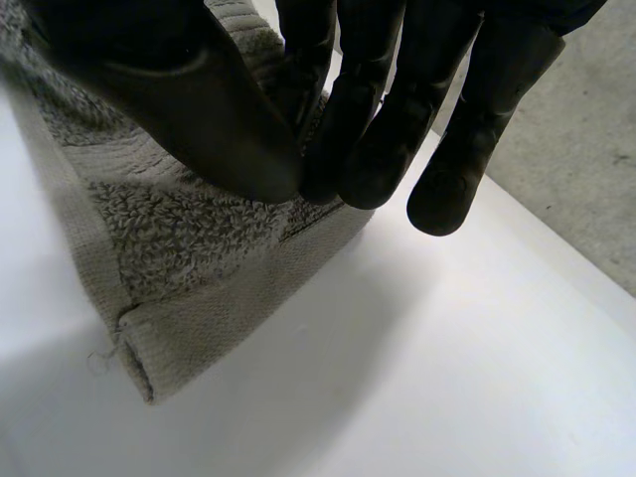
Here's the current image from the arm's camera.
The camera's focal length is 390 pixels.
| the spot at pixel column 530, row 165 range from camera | 49.2cm |
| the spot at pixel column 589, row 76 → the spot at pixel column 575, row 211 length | 15.5cm |
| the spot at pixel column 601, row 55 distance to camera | 43.0cm |
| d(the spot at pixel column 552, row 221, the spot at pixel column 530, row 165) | 7.5cm |
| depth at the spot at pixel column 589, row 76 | 44.0cm |
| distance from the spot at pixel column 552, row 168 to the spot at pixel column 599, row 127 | 6.4cm |
